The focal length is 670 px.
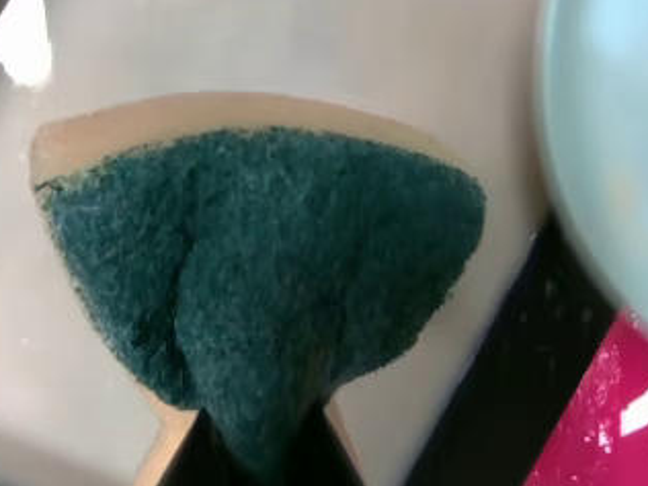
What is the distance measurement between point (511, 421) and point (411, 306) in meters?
0.11

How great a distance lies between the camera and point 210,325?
0.08 metres

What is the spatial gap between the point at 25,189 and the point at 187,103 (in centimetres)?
5.1

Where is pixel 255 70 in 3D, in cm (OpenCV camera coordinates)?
(-2.0, -4.8, 18.3)

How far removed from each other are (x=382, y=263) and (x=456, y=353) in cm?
12.7

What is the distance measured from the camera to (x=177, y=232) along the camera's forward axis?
0.08m

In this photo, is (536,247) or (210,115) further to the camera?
(536,247)

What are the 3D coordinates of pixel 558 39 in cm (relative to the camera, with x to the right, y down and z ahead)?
(6.6, -5.7, 19.0)

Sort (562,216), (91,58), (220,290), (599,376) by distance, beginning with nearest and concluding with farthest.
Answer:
1. (220,290)
2. (91,58)
3. (562,216)
4. (599,376)

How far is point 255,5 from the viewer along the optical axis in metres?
0.18

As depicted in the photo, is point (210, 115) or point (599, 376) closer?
point (210, 115)

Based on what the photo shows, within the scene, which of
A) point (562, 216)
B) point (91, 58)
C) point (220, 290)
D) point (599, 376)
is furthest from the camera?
point (599, 376)

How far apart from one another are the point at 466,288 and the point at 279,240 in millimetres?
132

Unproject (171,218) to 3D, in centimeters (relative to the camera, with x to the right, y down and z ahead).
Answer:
(-1.9, -0.3, 7.9)

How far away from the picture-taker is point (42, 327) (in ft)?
0.61

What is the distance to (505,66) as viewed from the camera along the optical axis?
7.62 inches

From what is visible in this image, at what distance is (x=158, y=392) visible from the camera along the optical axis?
8.3 centimetres

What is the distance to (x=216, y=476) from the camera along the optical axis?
74 mm

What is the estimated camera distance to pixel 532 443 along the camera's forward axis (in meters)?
0.18

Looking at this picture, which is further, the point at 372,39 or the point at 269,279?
the point at 372,39

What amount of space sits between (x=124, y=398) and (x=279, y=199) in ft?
0.44

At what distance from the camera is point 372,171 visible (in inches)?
3.33
